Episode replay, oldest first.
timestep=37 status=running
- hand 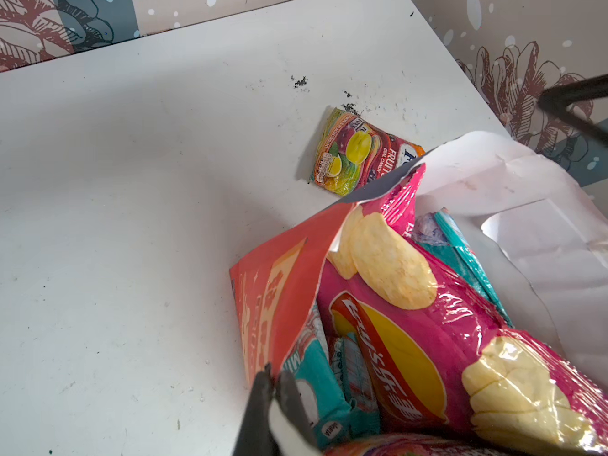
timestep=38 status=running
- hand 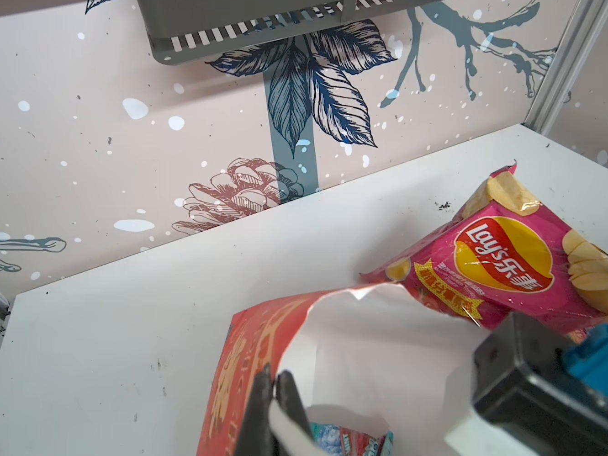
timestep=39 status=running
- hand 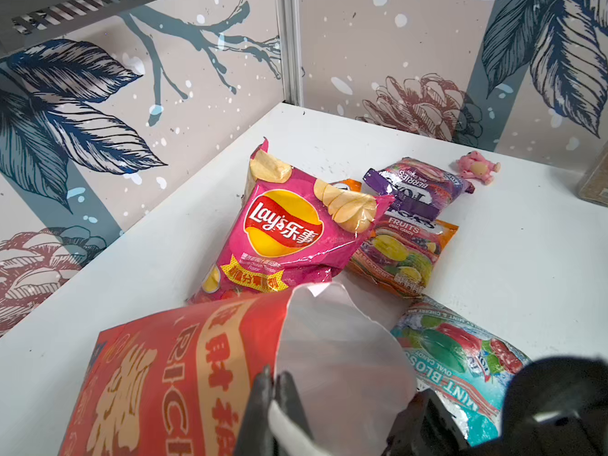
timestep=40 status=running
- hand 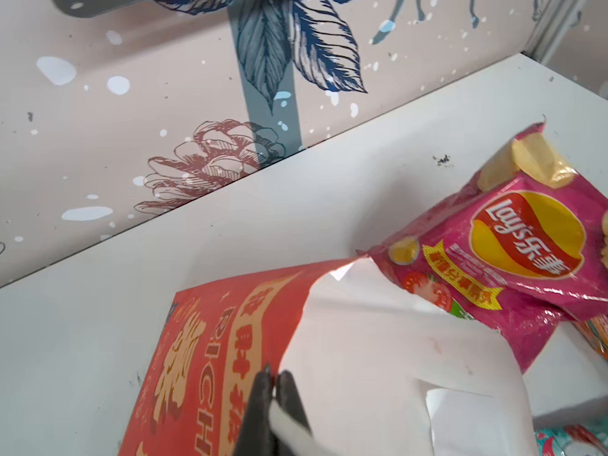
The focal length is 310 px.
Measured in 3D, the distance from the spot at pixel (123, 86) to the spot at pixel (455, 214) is 0.41 meters.
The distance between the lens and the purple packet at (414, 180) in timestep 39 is 0.54 meters.
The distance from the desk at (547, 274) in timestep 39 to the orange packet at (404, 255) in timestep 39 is 0.20 meters.
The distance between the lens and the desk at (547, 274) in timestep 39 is 0.47 meters.
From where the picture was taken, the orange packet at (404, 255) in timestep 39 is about 0.45 meters away.
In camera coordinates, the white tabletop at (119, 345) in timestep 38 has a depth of 0.44 meters.
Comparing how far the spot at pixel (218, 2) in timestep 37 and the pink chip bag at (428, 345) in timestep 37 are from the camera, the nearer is the pink chip bag at (428, 345) in timestep 37.
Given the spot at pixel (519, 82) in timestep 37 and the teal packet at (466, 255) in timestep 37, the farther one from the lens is the spot at pixel (519, 82) in timestep 37.
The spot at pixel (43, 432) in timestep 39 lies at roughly 0.34 meters from the camera.
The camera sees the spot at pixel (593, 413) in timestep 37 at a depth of 0.18 meters.
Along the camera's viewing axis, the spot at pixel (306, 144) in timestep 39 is 0.70 meters out.
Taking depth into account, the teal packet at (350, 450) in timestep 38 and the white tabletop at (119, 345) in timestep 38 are 0.35 meters apart.
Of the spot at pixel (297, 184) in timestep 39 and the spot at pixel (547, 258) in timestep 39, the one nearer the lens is the spot at pixel (297, 184) in timestep 39.
